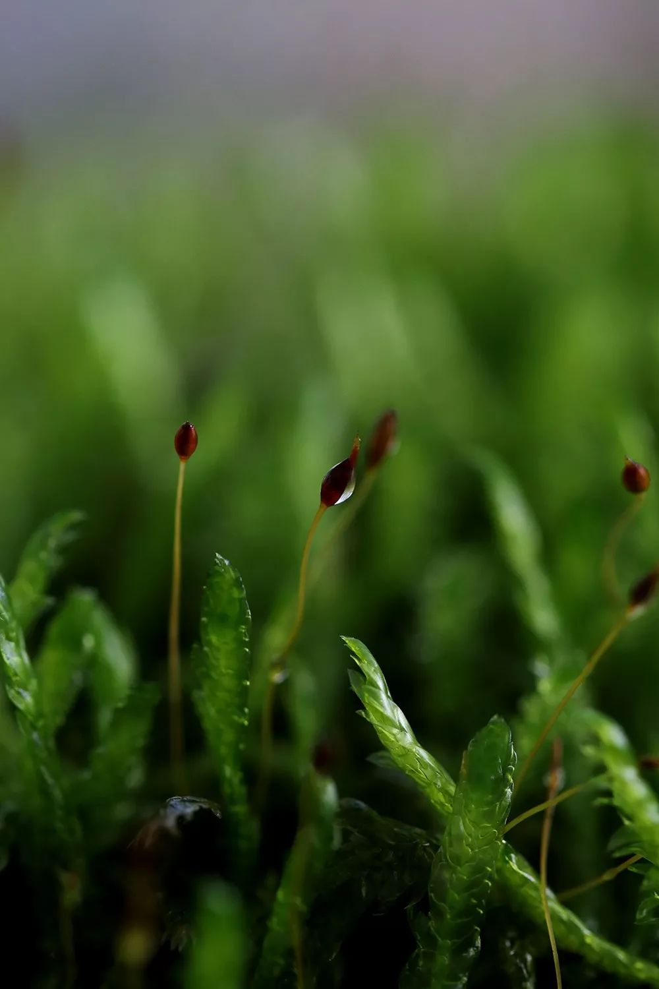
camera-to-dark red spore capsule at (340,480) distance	1.6in
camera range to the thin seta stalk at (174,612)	1.7in
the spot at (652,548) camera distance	2.2in
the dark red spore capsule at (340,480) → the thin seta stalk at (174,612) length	0.3in
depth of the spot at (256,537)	2.3in
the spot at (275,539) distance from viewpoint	2.3in
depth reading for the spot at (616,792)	1.6in
